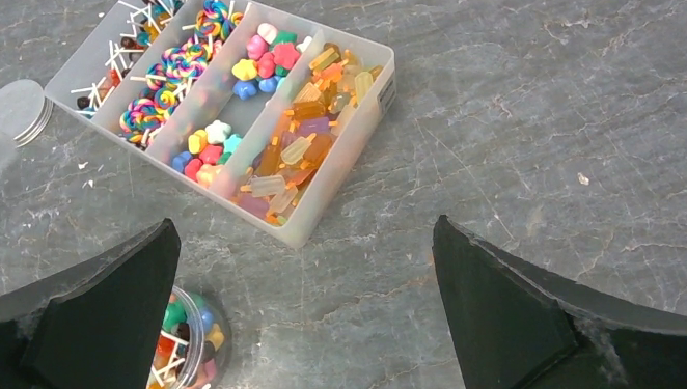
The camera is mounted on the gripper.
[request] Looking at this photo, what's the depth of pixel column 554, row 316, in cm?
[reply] 7.9
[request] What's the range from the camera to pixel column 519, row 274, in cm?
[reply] 9.8
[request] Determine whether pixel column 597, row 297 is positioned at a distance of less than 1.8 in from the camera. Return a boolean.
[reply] False
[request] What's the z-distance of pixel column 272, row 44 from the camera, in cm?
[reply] 40.7
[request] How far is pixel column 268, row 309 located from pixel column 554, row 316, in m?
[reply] 0.297
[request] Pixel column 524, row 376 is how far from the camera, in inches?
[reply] 3.6
